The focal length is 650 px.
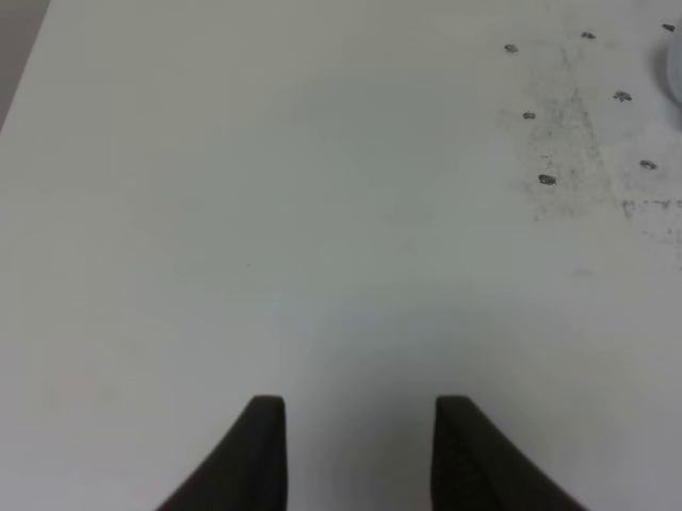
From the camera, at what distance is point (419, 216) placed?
439mm

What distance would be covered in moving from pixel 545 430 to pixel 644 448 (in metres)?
0.05

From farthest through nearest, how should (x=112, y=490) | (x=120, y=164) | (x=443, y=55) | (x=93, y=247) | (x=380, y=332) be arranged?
(x=443, y=55) → (x=120, y=164) → (x=93, y=247) → (x=380, y=332) → (x=112, y=490)

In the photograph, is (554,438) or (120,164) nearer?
(554,438)

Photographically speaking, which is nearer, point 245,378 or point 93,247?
point 245,378

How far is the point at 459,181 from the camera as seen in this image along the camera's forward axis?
45.5 cm

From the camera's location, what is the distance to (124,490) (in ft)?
1.12

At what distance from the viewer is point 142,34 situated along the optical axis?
57.3 centimetres

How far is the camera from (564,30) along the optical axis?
0.54 m

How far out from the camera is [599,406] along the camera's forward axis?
35.6cm

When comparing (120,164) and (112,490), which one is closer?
(112,490)

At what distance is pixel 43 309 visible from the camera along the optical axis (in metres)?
0.41

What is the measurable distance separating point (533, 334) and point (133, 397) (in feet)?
0.77

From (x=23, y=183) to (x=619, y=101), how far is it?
17.53 inches

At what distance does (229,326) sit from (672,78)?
36.8cm

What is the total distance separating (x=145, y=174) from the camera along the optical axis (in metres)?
0.48

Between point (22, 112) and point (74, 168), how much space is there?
0.284 ft

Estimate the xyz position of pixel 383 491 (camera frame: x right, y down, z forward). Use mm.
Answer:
(22, 122, 335)

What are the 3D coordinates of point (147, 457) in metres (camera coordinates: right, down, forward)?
(-0.104, 0.110, 0.351)

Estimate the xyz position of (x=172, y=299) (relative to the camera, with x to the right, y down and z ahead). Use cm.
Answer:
(-10.6, 2.9, 41.0)

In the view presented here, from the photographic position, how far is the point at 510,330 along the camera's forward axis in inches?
15.19

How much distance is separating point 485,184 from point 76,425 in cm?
30.0

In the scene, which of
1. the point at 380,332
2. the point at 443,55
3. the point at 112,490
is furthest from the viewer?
the point at 443,55
